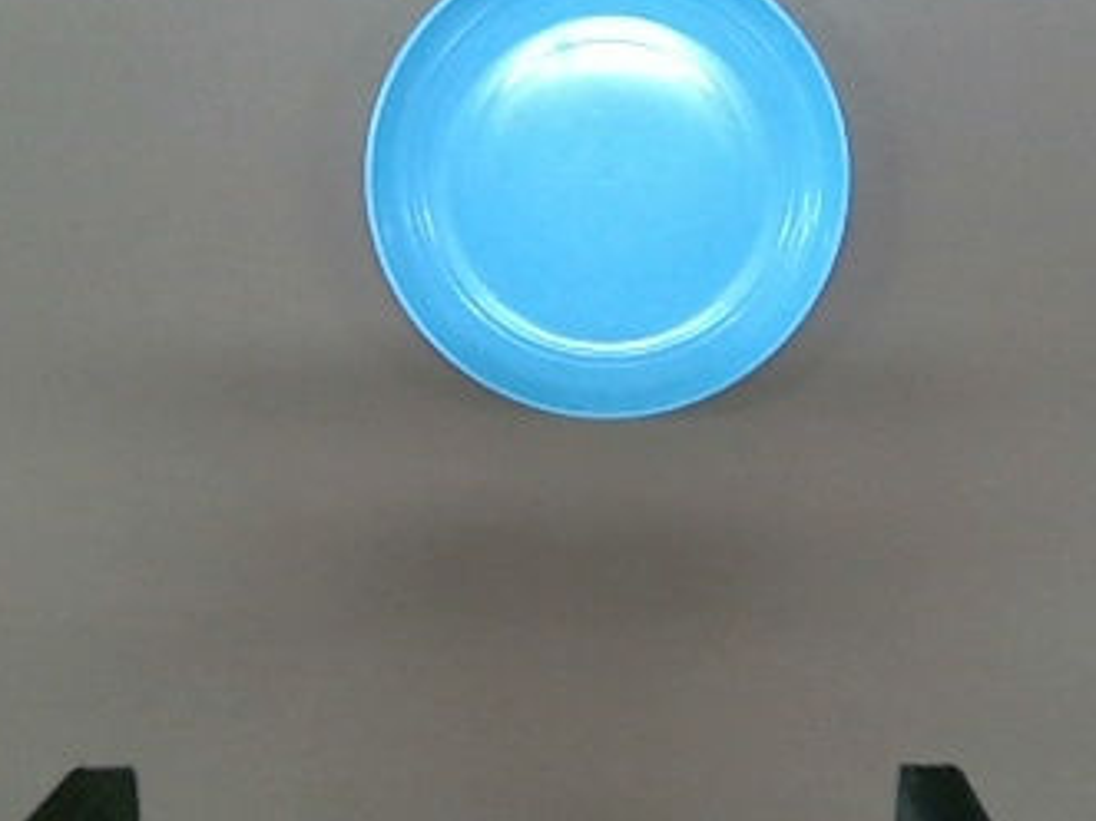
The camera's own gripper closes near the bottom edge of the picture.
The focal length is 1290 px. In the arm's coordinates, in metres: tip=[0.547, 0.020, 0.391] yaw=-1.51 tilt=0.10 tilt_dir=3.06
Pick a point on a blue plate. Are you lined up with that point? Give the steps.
Blue plate: at (610, 153)
Going straight down, the gripper lands at: (591, 282)
Offset right in the image ≈ 0.009 m
Offset up in the image ≈ 0.054 m
Image right, in the arm's axes = (cos(yaw), sin(yaw)) = (cos(-1.51), sin(-1.51)) = (0.061, -0.998)
Image up, in the arm's axes = (-sin(yaw), cos(yaw)) = (0.998, 0.061)
Move = offset right · image right + offset up · image up = 0.009 · (0.061, -0.998) + 0.054 · (0.998, 0.061) = (0.054, -0.006) m
Target = tip + move = (0.547, 0.020) + (0.054, -0.006) = (0.601, 0.014) m
Length of the move = √(0.054² + (-0.006)²) = 0.054 m
Lined up (within 0.02 m)? 0.054 ≥ 0.02, so no
